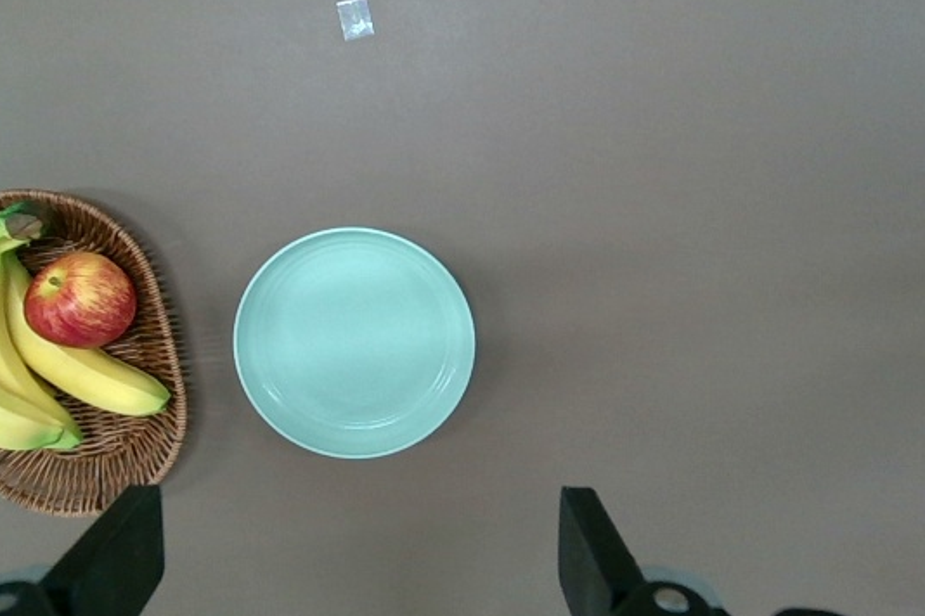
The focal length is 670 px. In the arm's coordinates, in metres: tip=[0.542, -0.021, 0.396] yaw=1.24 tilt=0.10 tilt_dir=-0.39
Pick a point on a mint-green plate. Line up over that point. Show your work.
Mint-green plate: at (355, 343)
Going straight down, the gripper lands at: (395, 234)
Gap right in the image ≈ -0.036 m
Gap up in the image ≈ -0.096 m
Image right, in the arm's axes = (cos(yaw), sin(yaw)) = (cos(1.24), sin(1.24)) = (0.325, 0.946)
Image up, in the arm's axes = (-sin(yaw), cos(yaw)) = (-0.946, 0.325)
Move = gap right × image right + gap up × image up = -0.036 × (0.325, 0.946) + (-0.096) × (-0.946, 0.325) = (0.079, -0.065) m
New position = tip + move = (0.542, -0.021) + (0.079, -0.065) = (0.621, -0.086) m
Length of the move = √(0.079² + (-0.065)²) = 0.102 m
Lined up before moving (within 0.02 m)? 0.102 ≥ 0.02, so no
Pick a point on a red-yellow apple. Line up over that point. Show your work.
Red-yellow apple: at (82, 301)
Going straight down, the gripper lands at: (395, 234)
Gap right in the image ≈ -0.234 m
Gap up in the image ≈ -0.037 m
Image right, in the arm's axes = (cos(yaw), sin(yaw)) = (cos(1.24), sin(1.24)) = (0.325, 0.946)
Image up, in the arm's axes = (-sin(yaw), cos(yaw)) = (-0.946, 0.325)
Move = gap right × image right + gap up × image up = -0.234 × (0.325, 0.946) + (-0.037) × (-0.946, 0.325) = (-0.041, -0.233) m
New position = tip + move = (0.542, -0.021) + (-0.041, -0.233) = (0.501, -0.254) m
Length of the move = √((-0.041)² + (-0.233)²) = 0.237 m
Lined up before moving (within 0.02 m)? 0.237 ≥ 0.02, so no
